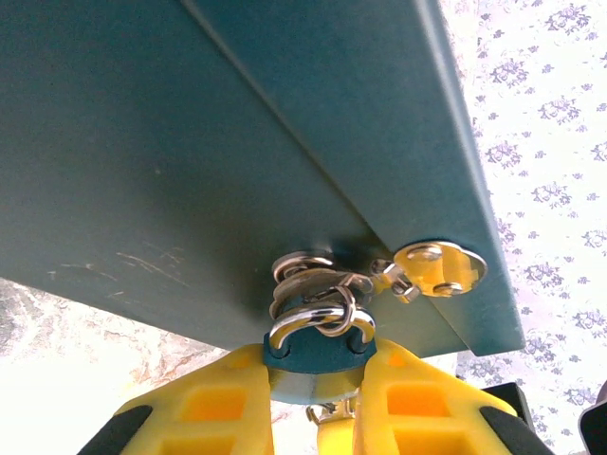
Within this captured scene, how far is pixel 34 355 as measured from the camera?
11.4 cm

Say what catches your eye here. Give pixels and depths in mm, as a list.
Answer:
- small blue padlock (318, 352): 78 mm

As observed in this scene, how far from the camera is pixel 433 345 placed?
12.8 cm

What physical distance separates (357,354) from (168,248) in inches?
1.77

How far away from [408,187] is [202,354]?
14.2 cm

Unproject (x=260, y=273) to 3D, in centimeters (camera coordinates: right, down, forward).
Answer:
(-1.0, 1.0, 8.2)

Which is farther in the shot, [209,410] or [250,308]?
[250,308]

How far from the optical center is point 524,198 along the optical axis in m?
0.544

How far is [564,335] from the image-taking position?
53.2 cm

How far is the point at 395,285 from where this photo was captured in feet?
0.254

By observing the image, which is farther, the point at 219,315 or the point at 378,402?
the point at 219,315

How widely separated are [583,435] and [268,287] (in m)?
0.131

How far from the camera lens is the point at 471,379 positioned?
61.8 centimetres

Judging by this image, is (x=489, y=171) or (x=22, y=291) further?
(x=489, y=171)

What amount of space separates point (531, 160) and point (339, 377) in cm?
56.9

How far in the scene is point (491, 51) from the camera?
54.5 cm

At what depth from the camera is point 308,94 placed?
44 millimetres

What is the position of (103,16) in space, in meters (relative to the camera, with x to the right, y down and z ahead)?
(-0.021, -0.022, 0.038)
